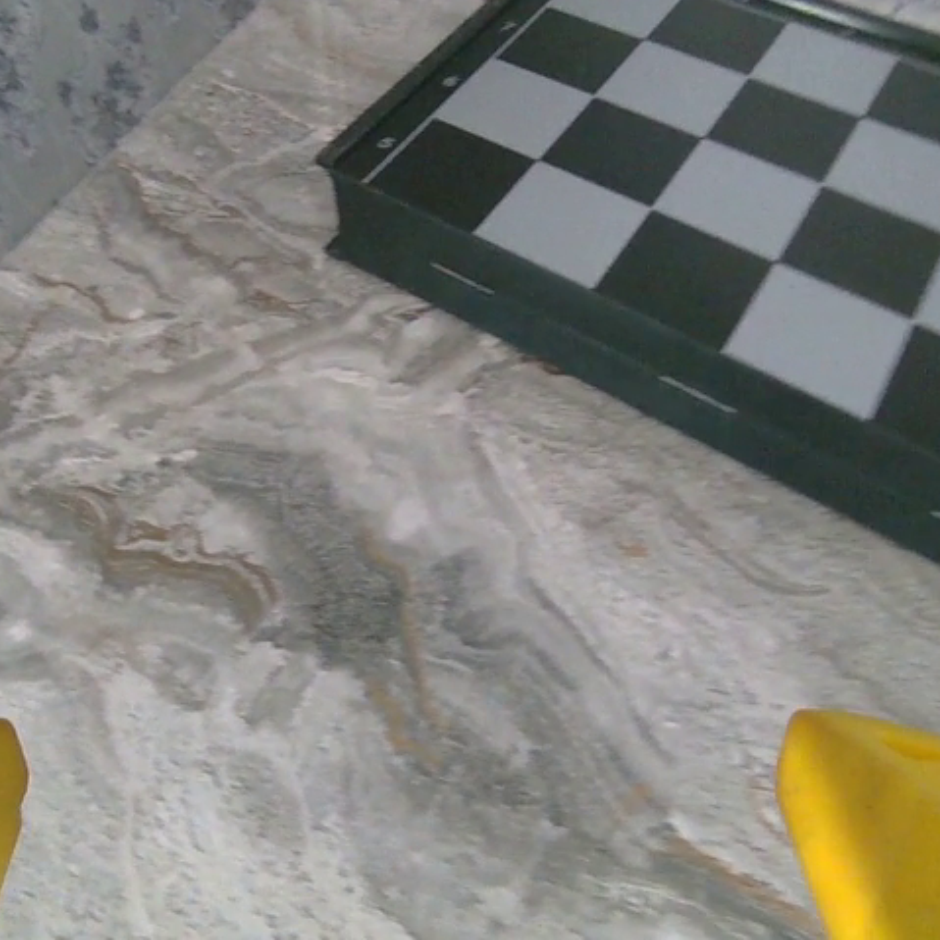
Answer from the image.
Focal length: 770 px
> To point directly at the black-and-white checkerboard at pixel (731, 216), which way does the arm need to shift in the wrist camera view, upward or downward? Format: JSON
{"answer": "up"}
> Measured only along the gripper's pointing direction, how far away from the fingertips is the black-and-white checkerboard at pixel (731, 216) (cm)? Format: JSON
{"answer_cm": 17.5}
> Relative to the hand, does the black-and-white checkerboard at pixel (731, 216) fall on the left or right? Format: JSON
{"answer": "right"}
